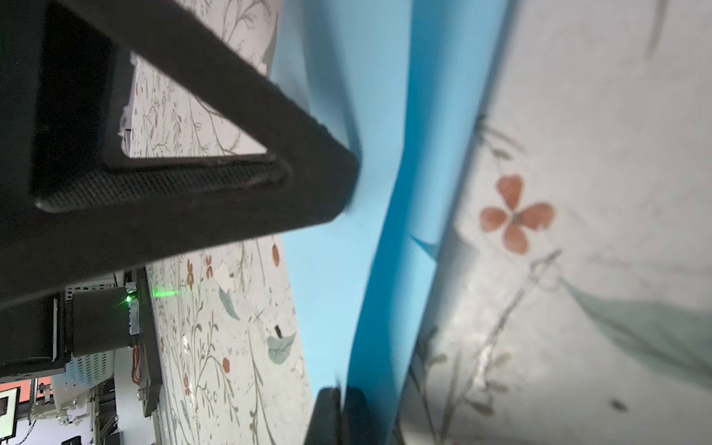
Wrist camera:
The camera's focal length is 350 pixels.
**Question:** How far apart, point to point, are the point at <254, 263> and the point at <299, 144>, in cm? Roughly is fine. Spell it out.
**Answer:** Ten centimetres

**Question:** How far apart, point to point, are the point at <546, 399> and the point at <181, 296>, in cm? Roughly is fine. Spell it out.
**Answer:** Twenty-six centimetres

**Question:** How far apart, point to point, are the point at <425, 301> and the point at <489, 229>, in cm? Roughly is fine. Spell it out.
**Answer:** Two centimetres

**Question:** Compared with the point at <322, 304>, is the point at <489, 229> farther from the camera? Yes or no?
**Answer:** No

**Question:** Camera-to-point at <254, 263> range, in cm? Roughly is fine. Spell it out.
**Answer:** Sixteen centimetres

